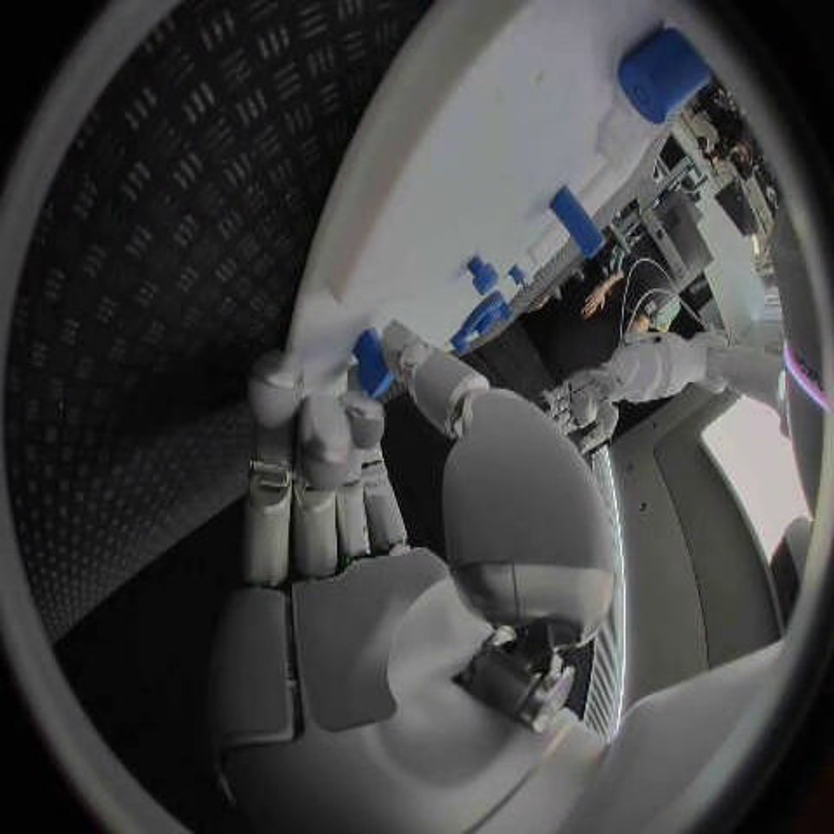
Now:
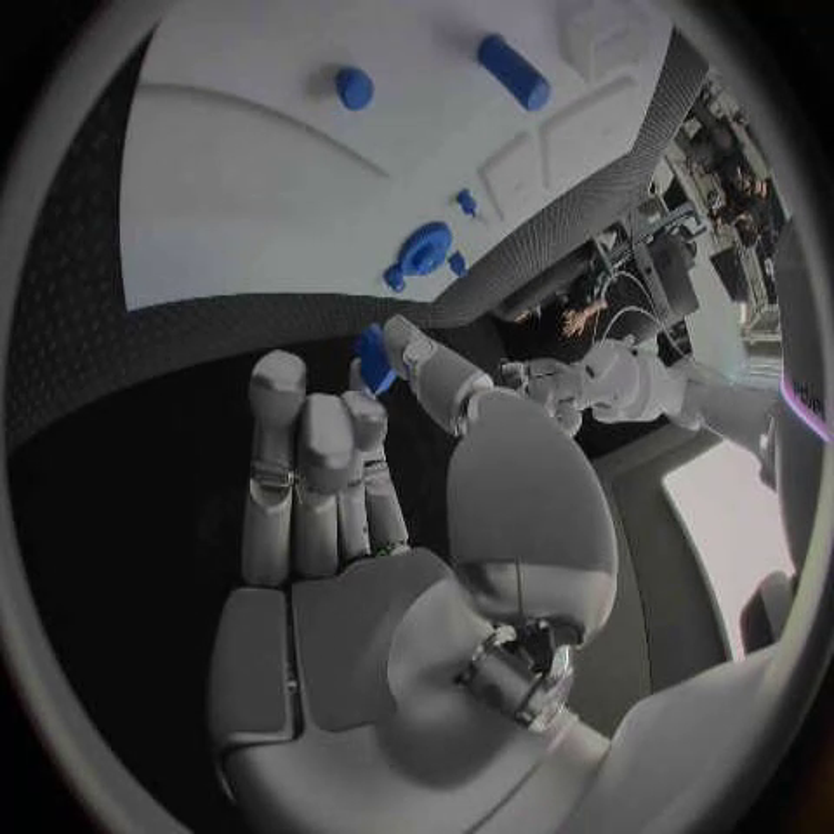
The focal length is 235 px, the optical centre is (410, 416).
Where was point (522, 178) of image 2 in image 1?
[559, 239]
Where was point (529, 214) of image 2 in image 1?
[558, 250]
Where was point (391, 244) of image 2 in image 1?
[460, 325]
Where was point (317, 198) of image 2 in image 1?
[421, 328]
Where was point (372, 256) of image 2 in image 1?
[445, 338]
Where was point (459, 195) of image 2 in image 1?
[513, 274]
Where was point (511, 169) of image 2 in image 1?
[553, 241]
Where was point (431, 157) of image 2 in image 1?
[502, 267]
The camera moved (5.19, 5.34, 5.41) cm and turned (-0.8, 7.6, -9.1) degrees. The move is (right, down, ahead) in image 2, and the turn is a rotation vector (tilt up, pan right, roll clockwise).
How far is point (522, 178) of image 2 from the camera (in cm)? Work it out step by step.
In image 1: (559, 239)
Lens distortion: too large to triangulate
Depth ≈ 17.1 cm
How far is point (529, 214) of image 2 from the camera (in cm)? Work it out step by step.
In image 1: (558, 250)
Lens distortion: too large to triangulate
Depth ≈ 25.7 cm
